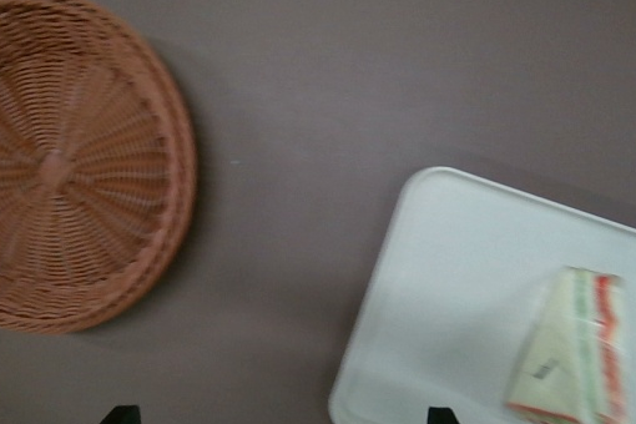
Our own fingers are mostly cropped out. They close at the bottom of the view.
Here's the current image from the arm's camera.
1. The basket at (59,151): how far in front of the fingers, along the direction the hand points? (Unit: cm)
Roughly 31.0 centimetres
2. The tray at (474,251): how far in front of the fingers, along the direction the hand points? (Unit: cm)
Roughly 27.4 centimetres
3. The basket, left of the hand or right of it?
Left
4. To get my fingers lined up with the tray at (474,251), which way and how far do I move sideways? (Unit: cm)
Right 14.8 centimetres
